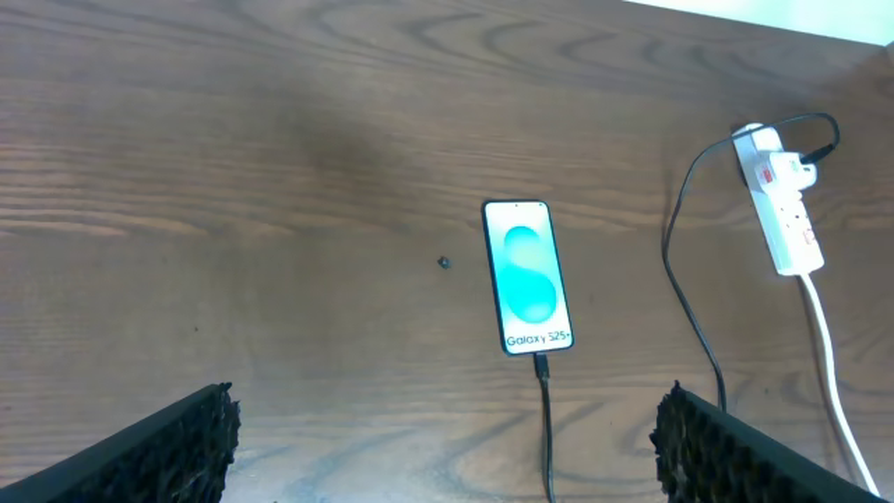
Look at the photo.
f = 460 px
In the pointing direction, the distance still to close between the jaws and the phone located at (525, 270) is 34.1 cm.
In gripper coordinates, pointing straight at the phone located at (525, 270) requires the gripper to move down.
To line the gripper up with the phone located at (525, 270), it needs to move 7.7 cm right.
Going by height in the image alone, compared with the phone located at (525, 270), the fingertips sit lower.
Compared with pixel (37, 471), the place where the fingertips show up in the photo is higher.
